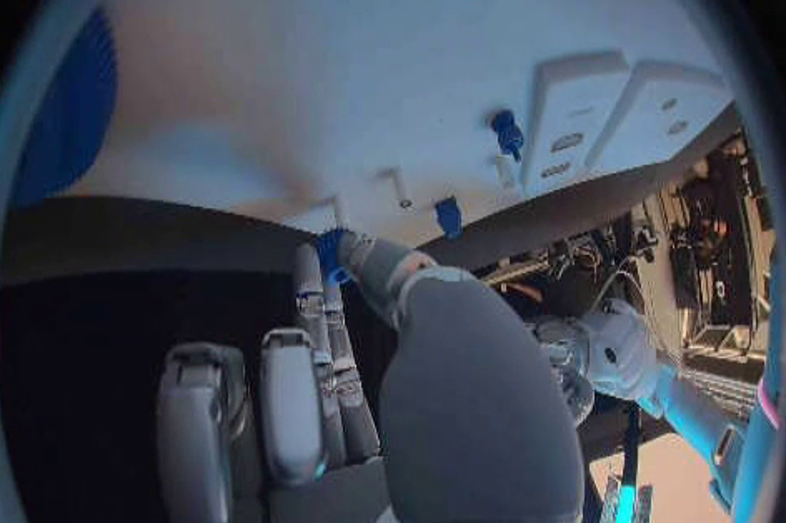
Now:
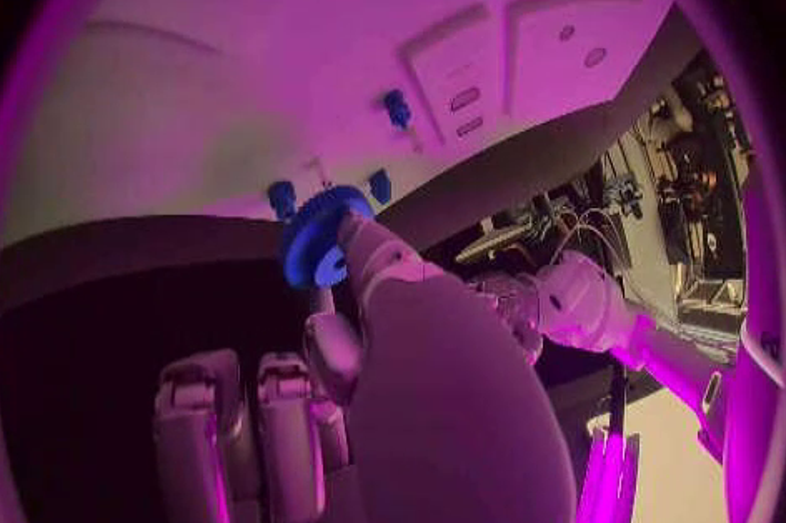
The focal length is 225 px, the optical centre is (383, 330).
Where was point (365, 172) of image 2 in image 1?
[438, 197]
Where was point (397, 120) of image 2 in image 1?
[510, 147]
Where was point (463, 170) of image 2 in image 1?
[522, 210]
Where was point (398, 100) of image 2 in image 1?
[512, 126]
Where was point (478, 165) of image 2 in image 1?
[536, 207]
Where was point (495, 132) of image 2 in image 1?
[569, 178]
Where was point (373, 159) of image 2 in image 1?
[452, 184]
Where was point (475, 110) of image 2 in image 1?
[567, 155]
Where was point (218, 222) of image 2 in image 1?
[252, 225]
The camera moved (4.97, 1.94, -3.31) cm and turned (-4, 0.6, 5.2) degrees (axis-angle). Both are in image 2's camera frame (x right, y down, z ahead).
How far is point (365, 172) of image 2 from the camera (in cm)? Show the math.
In image 1: (438, 197)
Lens distortion: too large to triangulate
Estimated depth: about 19.0 cm
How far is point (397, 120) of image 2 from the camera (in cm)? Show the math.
In image 1: (510, 147)
Lens distortion: too large to triangulate
Estimated depth: about 12.0 cm
